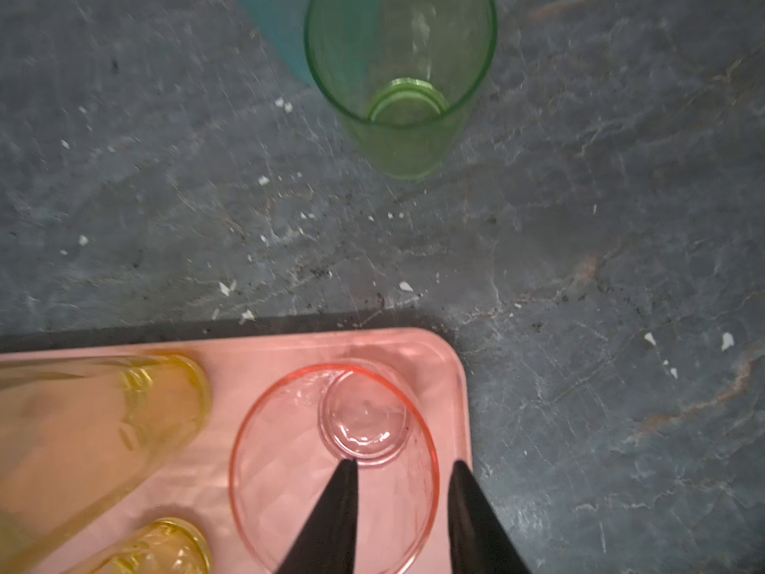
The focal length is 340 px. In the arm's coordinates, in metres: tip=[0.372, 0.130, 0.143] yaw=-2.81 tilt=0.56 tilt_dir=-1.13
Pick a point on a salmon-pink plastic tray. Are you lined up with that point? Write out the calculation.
Salmon-pink plastic tray: pixel (243, 363)
Going straight down, the gripper lands at: (411, 384)
Error right in the picture ≈ -0.113 m
Error up in the picture ≈ 0.012 m
Picture right, in the arm's axes = (cos(yaw), sin(yaw)) = (cos(-2.81), sin(-2.81)) = (-0.946, -0.326)
Picture up, in the arm's axes = (-sin(yaw), cos(yaw)) = (0.326, -0.946)
Move = error right × picture right + error up × picture up = -0.113 × (-0.946, -0.326) + 0.012 × (0.326, -0.946) = (0.111, 0.025) m
Target = tip + move = (0.372, 0.130) + (0.111, 0.025) = (0.483, 0.155) m
Distance to move = √(0.111² + 0.025²) = 0.114 m
Lined up (within 0.02 m)? 0.114 ≥ 0.02, so no
